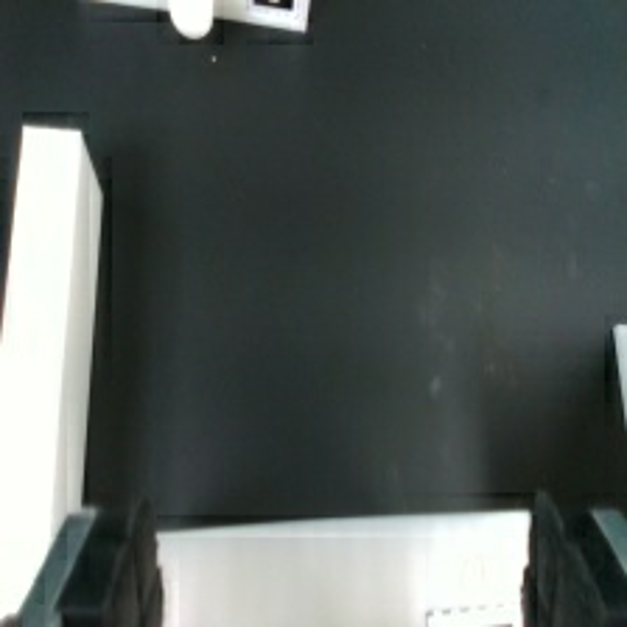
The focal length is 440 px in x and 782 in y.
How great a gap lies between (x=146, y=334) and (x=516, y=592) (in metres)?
0.15

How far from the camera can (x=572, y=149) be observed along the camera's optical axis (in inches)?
9.78

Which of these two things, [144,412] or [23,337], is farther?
[144,412]

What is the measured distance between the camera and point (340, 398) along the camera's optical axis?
7.86 inches

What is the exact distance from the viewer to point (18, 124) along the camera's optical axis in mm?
199

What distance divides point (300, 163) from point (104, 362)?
10.2cm

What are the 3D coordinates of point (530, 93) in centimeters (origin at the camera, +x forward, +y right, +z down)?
(25.1, 12.0, -6.8)

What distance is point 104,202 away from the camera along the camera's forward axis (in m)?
0.20

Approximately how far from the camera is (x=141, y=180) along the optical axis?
20.3 centimetres

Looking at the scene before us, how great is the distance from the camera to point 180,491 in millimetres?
181

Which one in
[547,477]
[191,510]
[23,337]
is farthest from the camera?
[547,477]

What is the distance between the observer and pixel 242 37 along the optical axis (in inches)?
8.89

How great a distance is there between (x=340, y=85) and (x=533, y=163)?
10.8cm

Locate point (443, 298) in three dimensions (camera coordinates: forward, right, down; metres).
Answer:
(0.218, 0.062, -0.003)

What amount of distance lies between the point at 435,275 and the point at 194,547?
0.498 feet

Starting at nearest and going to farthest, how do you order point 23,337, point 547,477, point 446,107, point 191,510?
point 23,337
point 191,510
point 547,477
point 446,107

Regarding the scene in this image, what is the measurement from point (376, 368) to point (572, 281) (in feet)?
0.37

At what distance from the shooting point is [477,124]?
0.24 m

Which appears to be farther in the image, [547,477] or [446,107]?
[446,107]

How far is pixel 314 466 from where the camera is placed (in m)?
0.19

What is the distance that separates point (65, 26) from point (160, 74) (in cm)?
4.6

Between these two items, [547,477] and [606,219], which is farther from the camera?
[606,219]

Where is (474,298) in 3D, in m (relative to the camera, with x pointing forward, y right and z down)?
(0.221, 0.078, -0.003)
